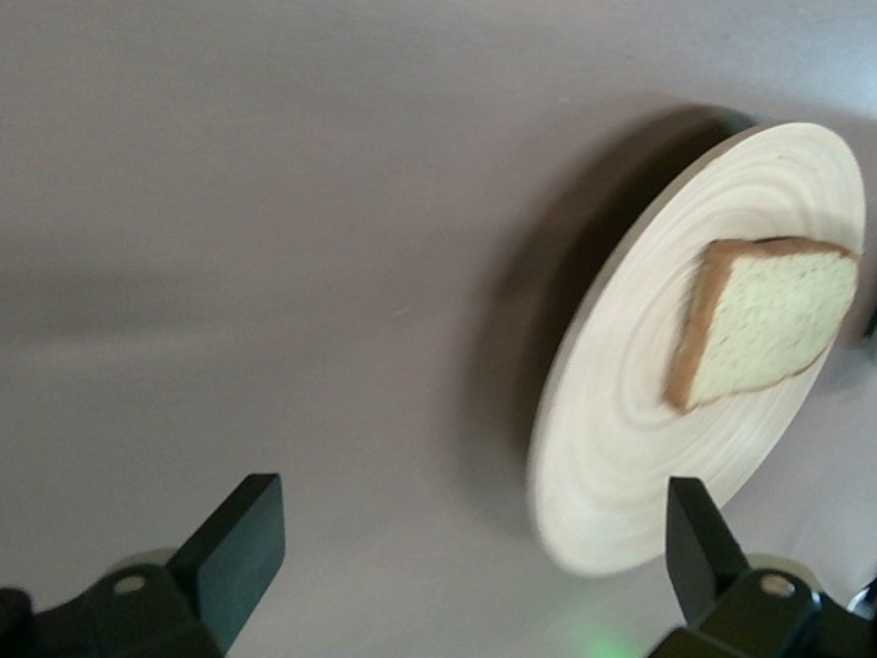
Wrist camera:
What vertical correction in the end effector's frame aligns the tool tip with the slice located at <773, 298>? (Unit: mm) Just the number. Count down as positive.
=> -23
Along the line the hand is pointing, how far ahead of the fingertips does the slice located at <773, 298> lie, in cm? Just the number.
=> 23.7
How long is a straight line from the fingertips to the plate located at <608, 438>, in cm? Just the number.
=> 22.5
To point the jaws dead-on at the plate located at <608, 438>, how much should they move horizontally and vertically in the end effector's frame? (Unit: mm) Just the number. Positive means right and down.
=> [64, 55]
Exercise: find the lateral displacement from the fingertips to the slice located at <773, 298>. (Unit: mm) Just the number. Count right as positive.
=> 168
